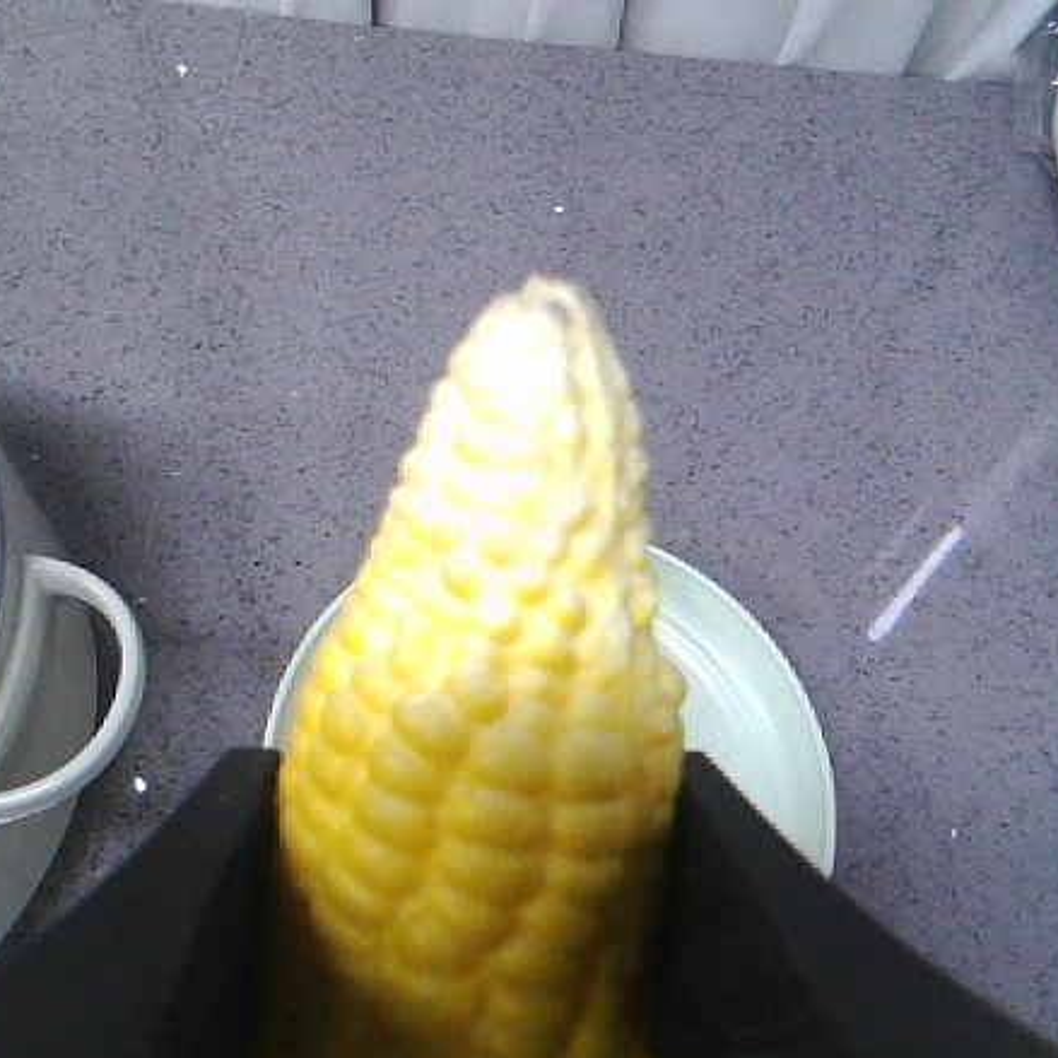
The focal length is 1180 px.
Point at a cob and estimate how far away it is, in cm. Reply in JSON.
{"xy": [478, 784], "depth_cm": 9.6}
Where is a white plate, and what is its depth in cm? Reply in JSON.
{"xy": [750, 721], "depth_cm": 41.5}
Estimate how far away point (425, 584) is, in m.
0.102
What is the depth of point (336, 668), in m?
0.105
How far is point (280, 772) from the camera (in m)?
0.109
